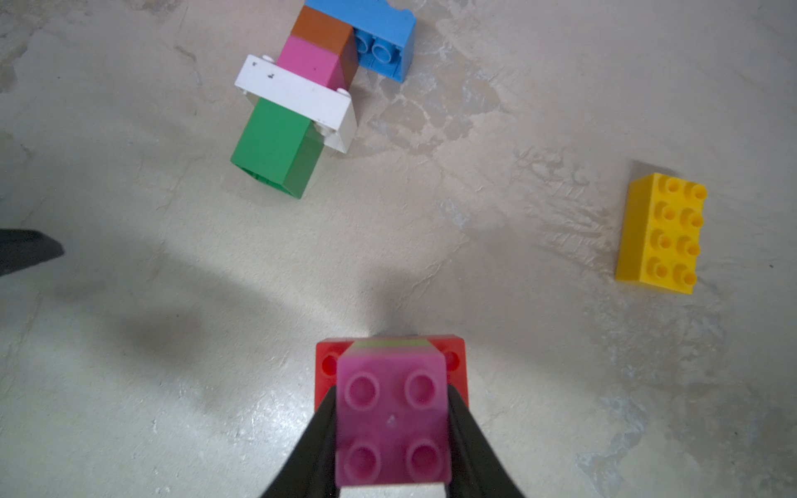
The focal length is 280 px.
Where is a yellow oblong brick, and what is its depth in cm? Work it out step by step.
Position in the image: (660, 233)
Edge pixels: (654, 286), (671, 176)
Size in the image = sqrt((671 - 654)**2 + (286 - 176)**2) = 111 px
Actual size ~ 6.4 cm
Distance = focal length * actual size / size in the image = 280 * 6.4 / 111 = 16.1 cm
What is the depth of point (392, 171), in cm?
19.1
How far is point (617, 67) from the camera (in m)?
0.20
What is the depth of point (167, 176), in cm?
18.7
